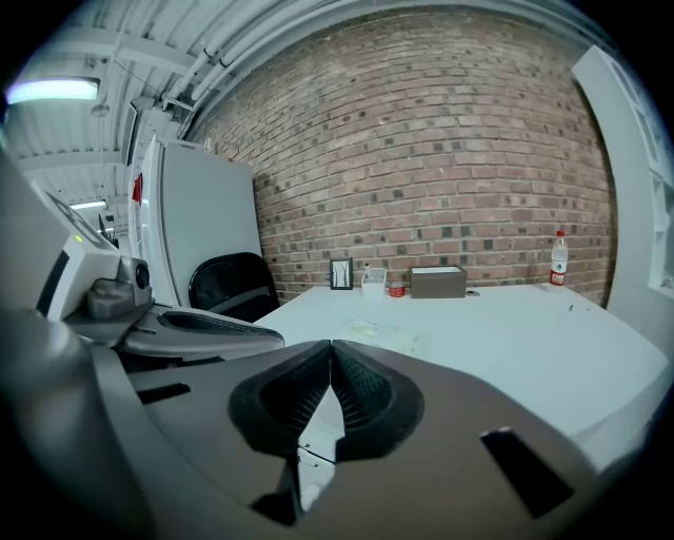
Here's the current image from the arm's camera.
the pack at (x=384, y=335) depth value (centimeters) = 27.6
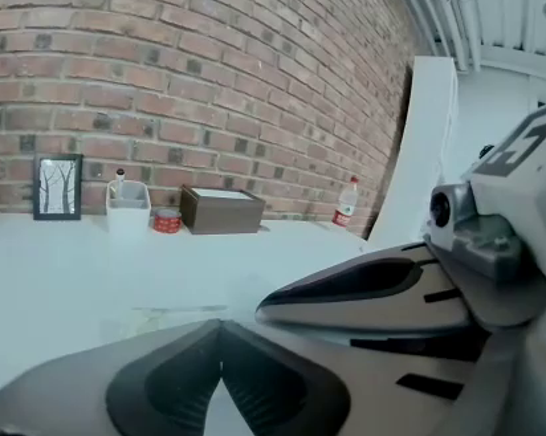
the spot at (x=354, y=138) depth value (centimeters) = 95.6
